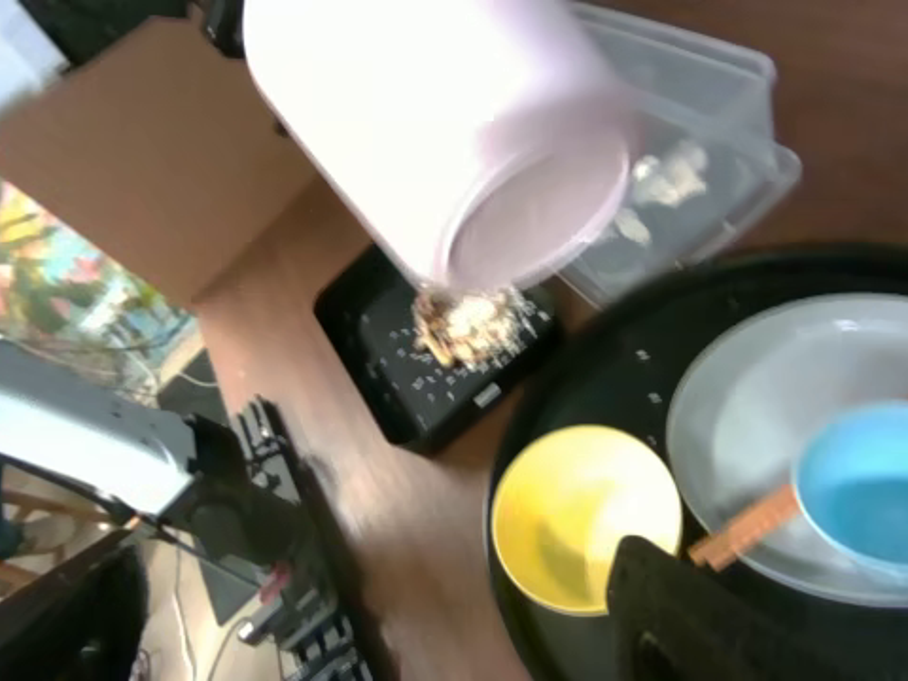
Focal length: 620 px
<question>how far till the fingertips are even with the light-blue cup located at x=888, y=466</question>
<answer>Roughly 17.6 centimeters.</answer>
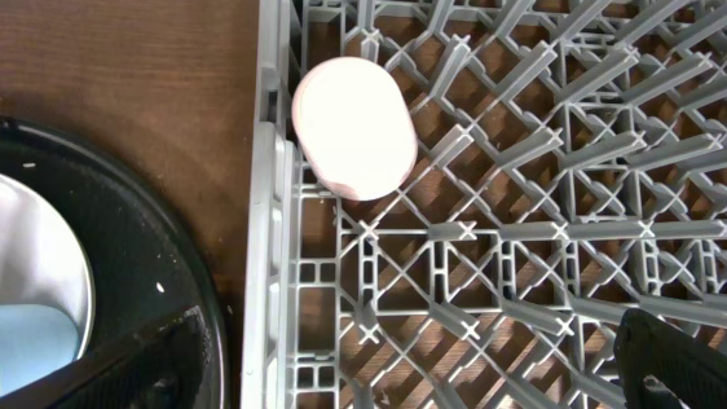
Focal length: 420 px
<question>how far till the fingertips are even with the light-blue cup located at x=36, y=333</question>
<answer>Roughly 10.7 centimeters.</answer>
